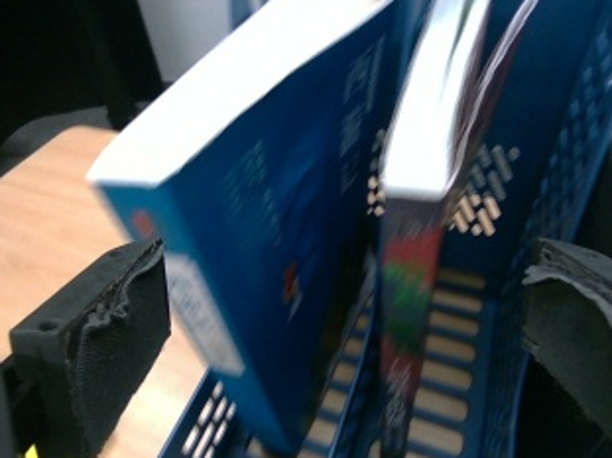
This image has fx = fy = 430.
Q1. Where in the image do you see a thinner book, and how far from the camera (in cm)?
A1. (428, 162), 12 centimetres

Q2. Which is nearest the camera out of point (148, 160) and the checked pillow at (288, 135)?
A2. not in frame

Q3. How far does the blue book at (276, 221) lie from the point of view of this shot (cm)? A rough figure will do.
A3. 19

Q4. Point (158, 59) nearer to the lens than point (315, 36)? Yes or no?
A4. no

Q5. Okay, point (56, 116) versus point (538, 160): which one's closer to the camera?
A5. point (538, 160)

